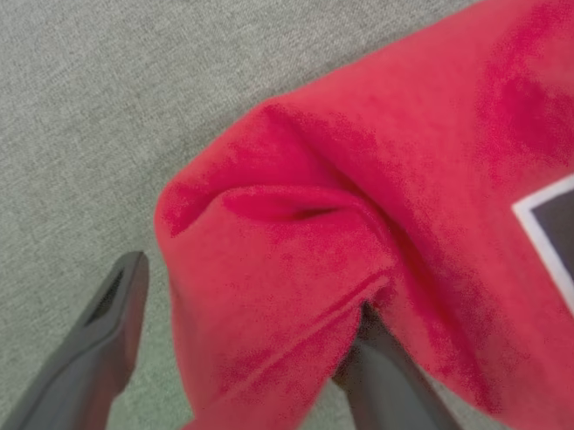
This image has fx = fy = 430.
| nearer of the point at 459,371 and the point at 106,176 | the point at 459,371 |
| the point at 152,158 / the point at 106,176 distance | 19 mm |
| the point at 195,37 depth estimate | 157 mm |
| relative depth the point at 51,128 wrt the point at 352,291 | 69 mm |
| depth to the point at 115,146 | 153 mm |
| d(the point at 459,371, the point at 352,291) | 41 mm |
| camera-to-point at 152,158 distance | 150 mm |
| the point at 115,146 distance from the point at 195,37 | 51 mm |
